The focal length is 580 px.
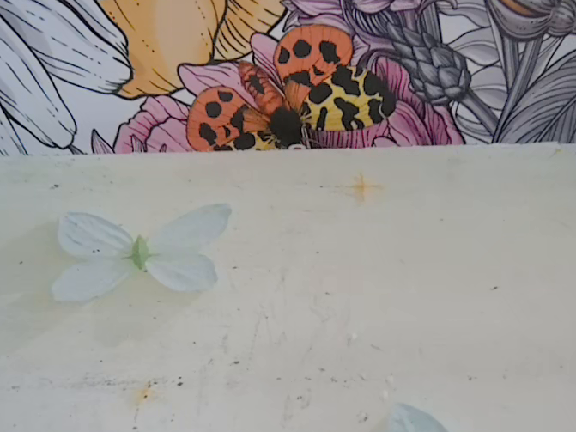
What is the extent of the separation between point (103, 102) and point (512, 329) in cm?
31.7

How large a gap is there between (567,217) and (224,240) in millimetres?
202

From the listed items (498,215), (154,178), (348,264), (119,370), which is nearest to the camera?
(119,370)

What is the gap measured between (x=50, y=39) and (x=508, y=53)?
30.2cm

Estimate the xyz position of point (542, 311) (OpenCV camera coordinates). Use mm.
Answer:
(127, 45, 272)

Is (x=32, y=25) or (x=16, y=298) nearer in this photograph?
(x=16, y=298)

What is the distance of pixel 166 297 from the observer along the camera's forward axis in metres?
0.306

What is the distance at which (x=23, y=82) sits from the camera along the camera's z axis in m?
0.438

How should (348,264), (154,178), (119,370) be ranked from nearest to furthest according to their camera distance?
(119,370), (348,264), (154,178)

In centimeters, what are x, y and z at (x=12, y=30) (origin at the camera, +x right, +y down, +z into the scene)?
(-17.3, -10.5, 42.0)

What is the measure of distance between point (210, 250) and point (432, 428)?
163 mm

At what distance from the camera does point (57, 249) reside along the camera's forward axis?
1.136ft

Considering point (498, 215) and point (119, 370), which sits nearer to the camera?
point (119, 370)

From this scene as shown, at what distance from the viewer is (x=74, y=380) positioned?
0.264 m

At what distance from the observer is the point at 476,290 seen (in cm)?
28.9

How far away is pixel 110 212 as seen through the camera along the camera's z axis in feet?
1.220

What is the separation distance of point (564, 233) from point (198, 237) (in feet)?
0.693

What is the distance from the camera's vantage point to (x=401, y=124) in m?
0.432

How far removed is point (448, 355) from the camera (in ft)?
0.836

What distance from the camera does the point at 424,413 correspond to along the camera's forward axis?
231 mm

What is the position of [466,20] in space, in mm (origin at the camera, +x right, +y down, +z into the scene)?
(118, -115, 394)

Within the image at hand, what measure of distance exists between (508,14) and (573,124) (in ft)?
0.307

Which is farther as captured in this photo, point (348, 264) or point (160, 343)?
point (348, 264)
